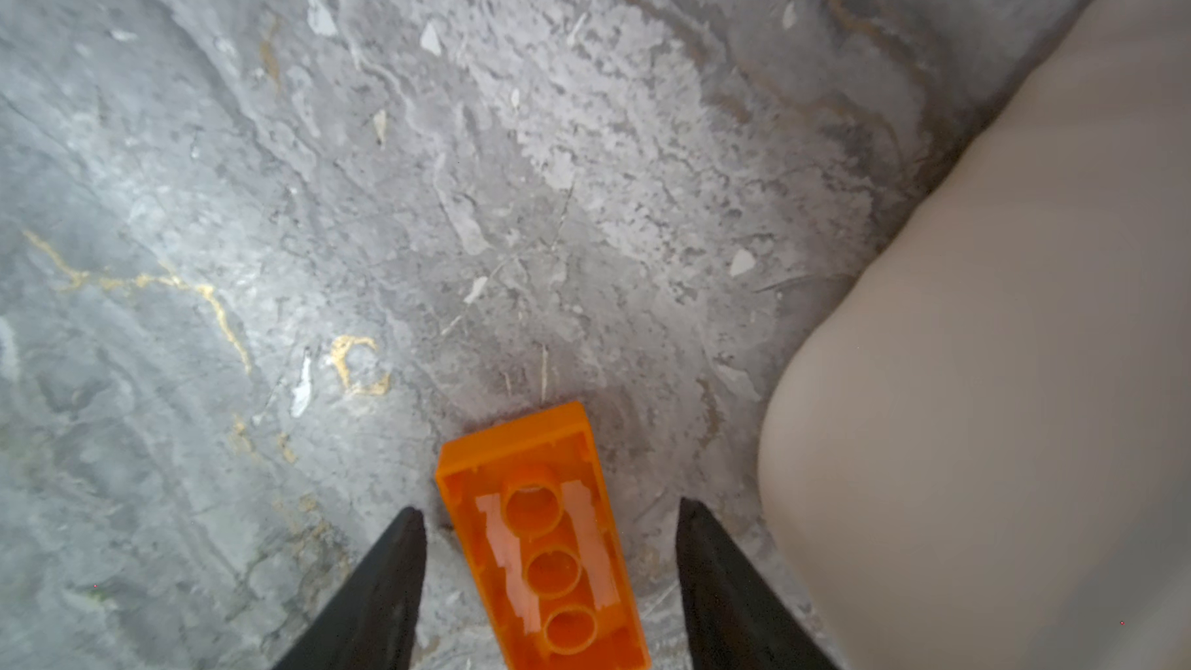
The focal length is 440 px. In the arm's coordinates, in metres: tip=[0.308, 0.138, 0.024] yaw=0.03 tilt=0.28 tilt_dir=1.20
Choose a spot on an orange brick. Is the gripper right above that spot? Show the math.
Orange brick: at (520, 485)
Going straight down, the gripper lands at: (540, 529)
Error right in the picture ≈ -0.004 m
Error up in the picture ≈ 0.011 m
Picture right, in the arm's axes = (cos(yaw), sin(yaw)) = (cos(0.03), sin(0.03)) = (1.000, 0.030)
Picture up, in the arm's axes = (-sin(yaw), cos(yaw)) = (-0.030, 1.000)
Move = error right × picture right + error up × picture up = -0.004 × (1.000, 0.030) + 0.011 × (-0.030, 1.000) = (-0.004, 0.011) m
Target = tip + move = (0.308, 0.138) + (-0.004, 0.011) = (0.304, 0.149) m
Length of the move = √((-0.004)² + 0.011²) = 0.012 m
Lined up (within 0.02 m)? 0.012 < 0.02, so yes
